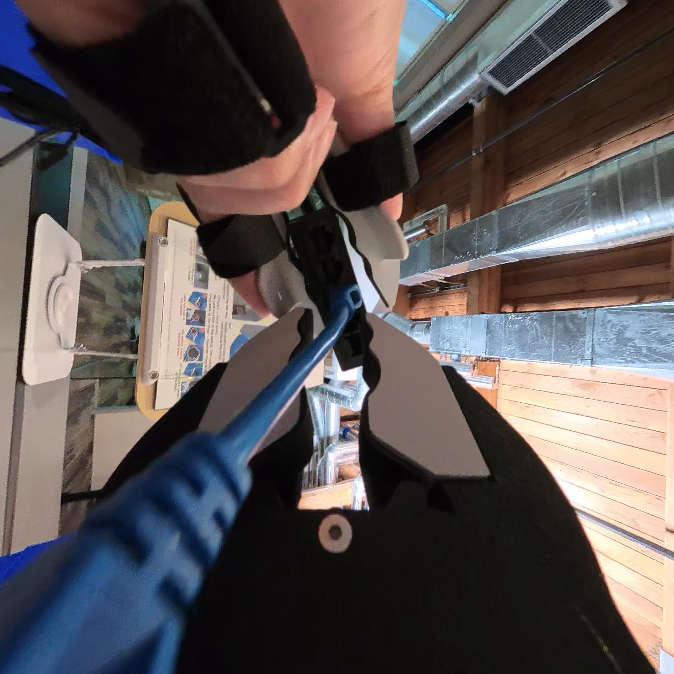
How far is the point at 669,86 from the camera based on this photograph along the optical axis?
1768 millimetres

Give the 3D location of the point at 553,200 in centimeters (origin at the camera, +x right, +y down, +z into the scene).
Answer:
(125.3, -78.9, 163.5)

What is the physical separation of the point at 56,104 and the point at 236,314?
397mm

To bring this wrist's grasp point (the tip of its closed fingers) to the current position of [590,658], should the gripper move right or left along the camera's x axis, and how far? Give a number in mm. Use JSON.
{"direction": "right", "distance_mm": 34}

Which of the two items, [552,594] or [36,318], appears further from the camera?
[36,318]

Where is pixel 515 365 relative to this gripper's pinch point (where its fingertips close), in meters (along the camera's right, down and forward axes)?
(1.570, 0.261, 2.339)

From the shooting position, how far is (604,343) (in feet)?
4.917

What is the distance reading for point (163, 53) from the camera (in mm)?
42

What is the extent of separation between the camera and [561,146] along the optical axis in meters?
2.274

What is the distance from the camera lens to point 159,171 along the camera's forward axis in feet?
0.204

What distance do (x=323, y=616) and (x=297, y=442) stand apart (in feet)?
0.108

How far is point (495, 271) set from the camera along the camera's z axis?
2.576m

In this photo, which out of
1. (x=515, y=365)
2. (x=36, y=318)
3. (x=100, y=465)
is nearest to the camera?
(x=36, y=318)

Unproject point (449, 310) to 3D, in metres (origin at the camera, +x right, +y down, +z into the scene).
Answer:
(1.262, -0.297, 3.173)

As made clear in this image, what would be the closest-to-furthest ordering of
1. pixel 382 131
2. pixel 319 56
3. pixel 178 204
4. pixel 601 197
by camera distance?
pixel 319 56 → pixel 382 131 → pixel 178 204 → pixel 601 197

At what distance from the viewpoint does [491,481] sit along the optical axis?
61 millimetres

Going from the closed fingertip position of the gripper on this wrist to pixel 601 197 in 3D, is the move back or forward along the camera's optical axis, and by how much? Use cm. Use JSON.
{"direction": "forward", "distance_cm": 129.9}

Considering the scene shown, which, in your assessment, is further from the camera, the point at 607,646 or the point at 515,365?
the point at 515,365

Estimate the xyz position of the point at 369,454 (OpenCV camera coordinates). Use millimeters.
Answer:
(8, 29, 71)

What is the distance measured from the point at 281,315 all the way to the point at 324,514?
0.299ft

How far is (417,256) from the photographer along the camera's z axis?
263.7 centimetres

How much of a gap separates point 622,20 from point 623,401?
265.0 centimetres

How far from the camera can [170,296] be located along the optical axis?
1.391 feet

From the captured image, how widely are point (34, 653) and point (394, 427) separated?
0.065 meters

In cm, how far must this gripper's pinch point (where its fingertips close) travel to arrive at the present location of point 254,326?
42.6

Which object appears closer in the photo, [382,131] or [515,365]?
[382,131]

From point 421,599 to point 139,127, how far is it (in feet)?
0.298
